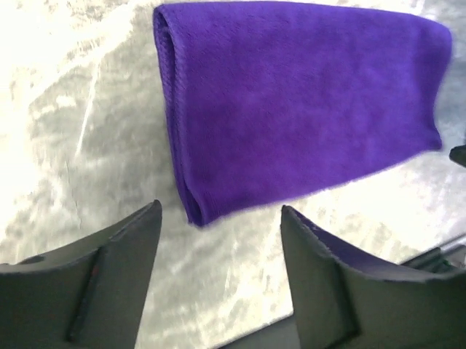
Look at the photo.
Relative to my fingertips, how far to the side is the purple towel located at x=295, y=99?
right 0.052 meters
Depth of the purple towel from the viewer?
0.215 meters
